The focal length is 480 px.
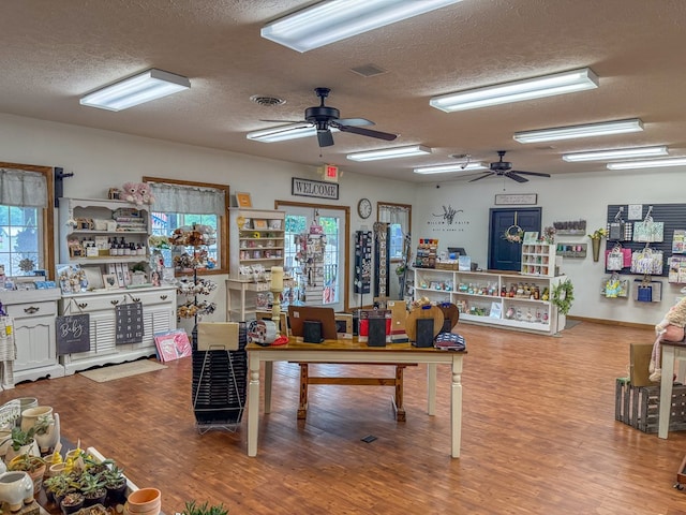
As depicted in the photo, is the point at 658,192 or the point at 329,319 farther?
the point at 658,192

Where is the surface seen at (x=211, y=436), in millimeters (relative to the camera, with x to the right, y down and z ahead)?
(-1017, 1382, 3695)

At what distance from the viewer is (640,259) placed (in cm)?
809

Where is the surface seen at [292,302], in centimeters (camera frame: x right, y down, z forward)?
(-87, 76, 811)

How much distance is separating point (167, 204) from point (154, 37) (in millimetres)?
3784

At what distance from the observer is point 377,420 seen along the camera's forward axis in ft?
13.3

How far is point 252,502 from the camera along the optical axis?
2.79 meters

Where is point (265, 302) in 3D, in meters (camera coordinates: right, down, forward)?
(-1.19, 0.68, 7.32)

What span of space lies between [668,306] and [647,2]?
7.15 meters

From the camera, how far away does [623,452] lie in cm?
351

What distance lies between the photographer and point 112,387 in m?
4.77

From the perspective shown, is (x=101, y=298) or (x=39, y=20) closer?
(x=39, y=20)

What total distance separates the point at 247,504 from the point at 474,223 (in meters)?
8.47

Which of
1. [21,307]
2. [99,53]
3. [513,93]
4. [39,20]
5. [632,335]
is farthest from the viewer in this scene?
[632,335]

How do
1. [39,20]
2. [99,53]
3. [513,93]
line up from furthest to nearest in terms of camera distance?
[513,93] > [99,53] > [39,20]

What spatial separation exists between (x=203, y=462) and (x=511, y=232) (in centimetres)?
796

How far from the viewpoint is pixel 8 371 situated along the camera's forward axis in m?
4.68

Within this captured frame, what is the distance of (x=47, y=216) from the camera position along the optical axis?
5297 mm

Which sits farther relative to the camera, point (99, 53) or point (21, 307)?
point (21, 307)

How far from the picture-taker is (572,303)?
29.4 ft

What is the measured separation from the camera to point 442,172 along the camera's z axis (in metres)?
8.74

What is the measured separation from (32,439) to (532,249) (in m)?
7.21

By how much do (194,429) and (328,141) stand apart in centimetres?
257
